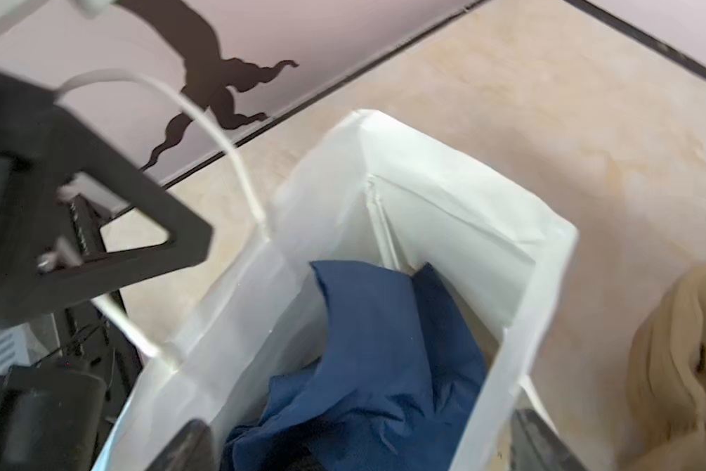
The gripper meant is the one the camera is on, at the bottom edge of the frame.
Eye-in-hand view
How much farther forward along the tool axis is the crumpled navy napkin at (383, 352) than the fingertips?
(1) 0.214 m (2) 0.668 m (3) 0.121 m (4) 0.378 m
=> 3
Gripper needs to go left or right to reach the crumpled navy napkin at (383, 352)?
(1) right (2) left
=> 1
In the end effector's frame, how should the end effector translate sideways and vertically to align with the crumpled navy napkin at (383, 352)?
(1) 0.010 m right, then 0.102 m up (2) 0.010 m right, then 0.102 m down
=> 2
